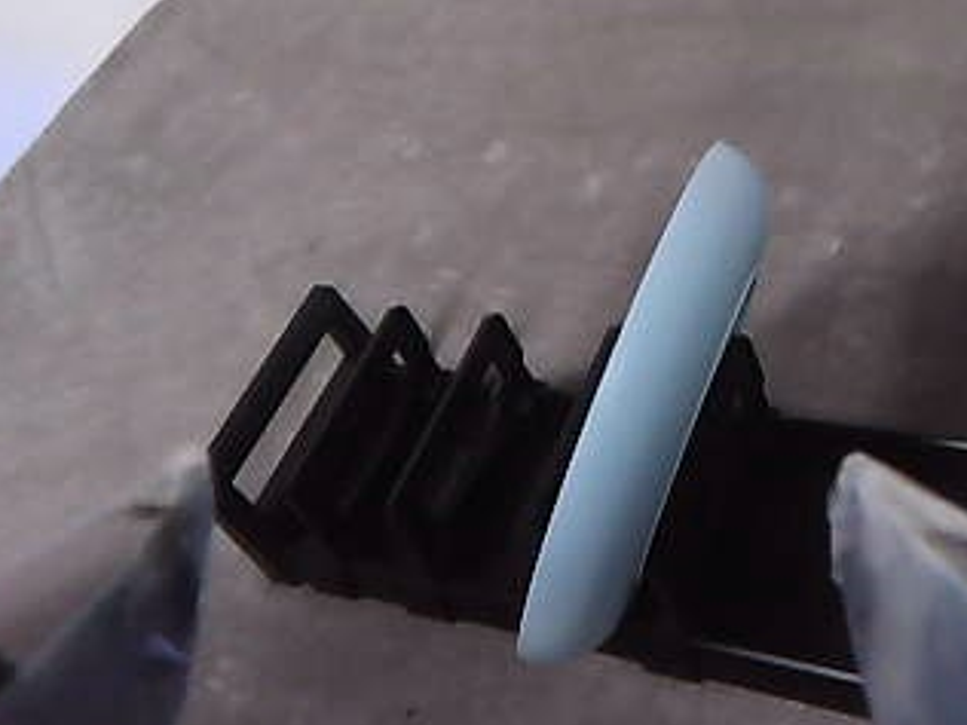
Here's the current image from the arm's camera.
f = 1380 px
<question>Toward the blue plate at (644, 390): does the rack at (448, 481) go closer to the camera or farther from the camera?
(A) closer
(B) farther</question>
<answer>(A)</answer>
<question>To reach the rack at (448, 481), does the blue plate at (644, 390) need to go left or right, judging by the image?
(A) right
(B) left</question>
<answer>(B)</answer>
